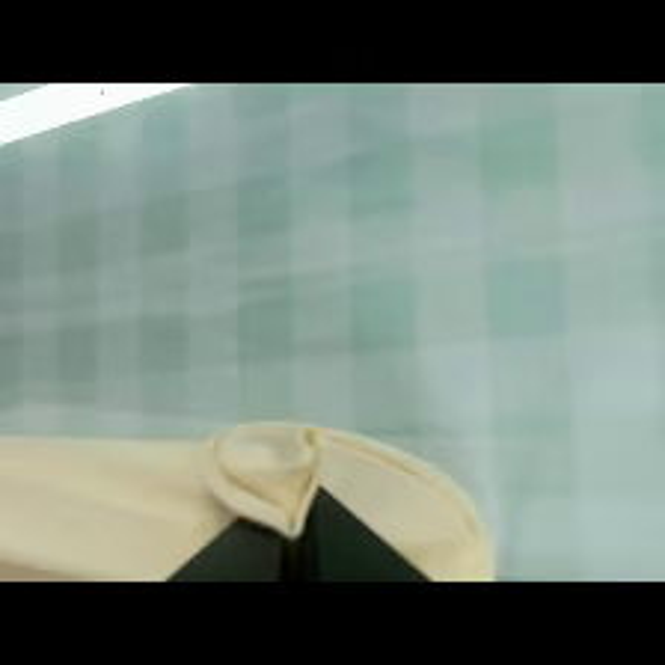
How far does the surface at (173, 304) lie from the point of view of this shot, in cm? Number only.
47.5
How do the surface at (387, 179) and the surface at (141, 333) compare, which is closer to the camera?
surface at (387, 179)
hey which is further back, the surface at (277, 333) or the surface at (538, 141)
surface at (277, 333)
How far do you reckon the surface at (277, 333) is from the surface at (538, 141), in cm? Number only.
19.0
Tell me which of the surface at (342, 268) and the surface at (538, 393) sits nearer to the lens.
surface at (538, 393)
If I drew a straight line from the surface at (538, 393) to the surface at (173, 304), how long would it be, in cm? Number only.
24.8
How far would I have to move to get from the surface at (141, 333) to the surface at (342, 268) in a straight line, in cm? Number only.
15.6
